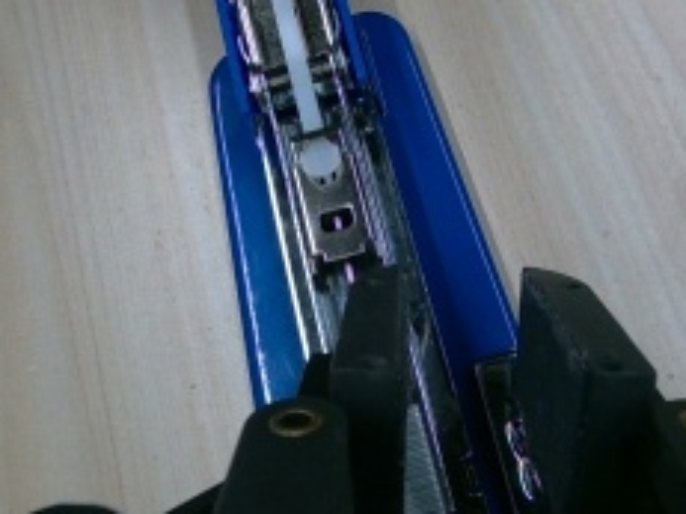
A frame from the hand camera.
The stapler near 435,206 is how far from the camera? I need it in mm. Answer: 136 millimeters
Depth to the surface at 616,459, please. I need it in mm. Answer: 71 millimeters
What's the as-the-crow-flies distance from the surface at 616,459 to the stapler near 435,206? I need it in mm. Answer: 75 millimeters
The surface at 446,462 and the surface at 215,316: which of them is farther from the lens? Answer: The surface at 215,316
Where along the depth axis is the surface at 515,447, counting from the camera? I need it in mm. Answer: 99 millimeters
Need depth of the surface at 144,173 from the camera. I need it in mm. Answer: 164 millimeters
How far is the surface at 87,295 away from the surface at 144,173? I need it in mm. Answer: 32 millimeters
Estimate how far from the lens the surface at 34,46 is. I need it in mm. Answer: 180 millimeters
